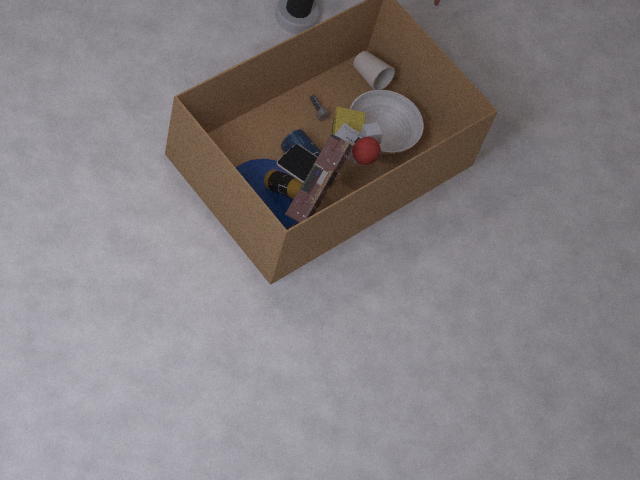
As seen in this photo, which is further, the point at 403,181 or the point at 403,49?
the point at 403,49

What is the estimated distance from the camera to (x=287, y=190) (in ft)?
10.790

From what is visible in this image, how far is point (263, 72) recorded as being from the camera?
133.07 inches

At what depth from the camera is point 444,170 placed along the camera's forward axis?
11.220 ft

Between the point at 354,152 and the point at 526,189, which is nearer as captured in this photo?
the point at 354,152

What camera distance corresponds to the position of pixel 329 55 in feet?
11.595

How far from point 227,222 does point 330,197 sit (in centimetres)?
26.1

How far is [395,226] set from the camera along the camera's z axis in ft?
11.145

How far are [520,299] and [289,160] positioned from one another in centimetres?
60.3

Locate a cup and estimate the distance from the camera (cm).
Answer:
[374, 70], 349.7 cm

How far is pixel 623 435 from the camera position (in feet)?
10.572

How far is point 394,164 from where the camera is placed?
3.483 m

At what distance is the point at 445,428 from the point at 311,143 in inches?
28.24

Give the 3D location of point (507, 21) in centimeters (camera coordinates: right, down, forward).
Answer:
(47.2, -55.0, 377.9)

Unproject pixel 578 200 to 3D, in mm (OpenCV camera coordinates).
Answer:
(607, -93, 3527)

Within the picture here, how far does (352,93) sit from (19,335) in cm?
100.4

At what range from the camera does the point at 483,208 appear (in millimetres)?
3466

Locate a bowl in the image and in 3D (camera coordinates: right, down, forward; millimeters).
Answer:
(391,119), at (169, -284, 3543)

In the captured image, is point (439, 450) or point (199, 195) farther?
point (199, 195)
